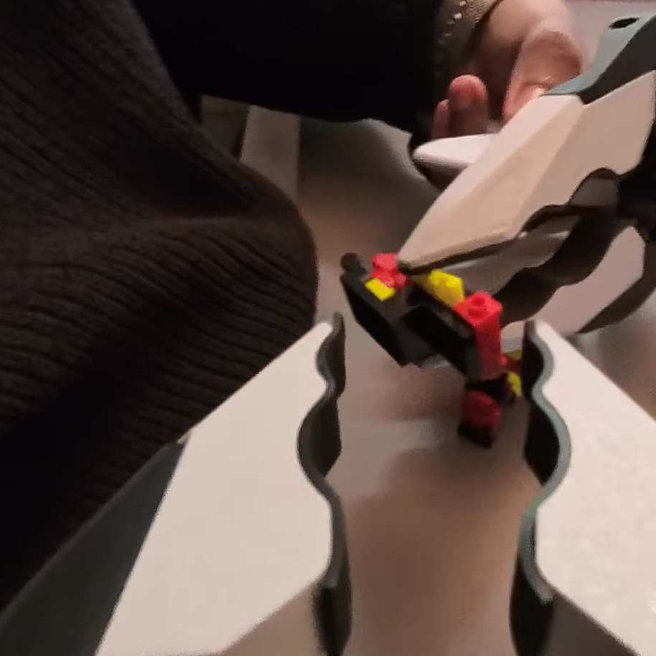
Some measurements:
So how far away from us is the point at [639, 300] in this picture (metres)?
=> 0.199 m.
Can you tell me which is farther away, the point at [300, 40] or the point at [545, 575]?
=> I think the point at [300, 40].
Relative to the camera, is the point at [92, 273] farther off than the point at [313, 457]? (Y/N)
=> Y
Does the point at [424, 65] fall at a range of less than 0.11 m from the camera? (Y/N)
=> N
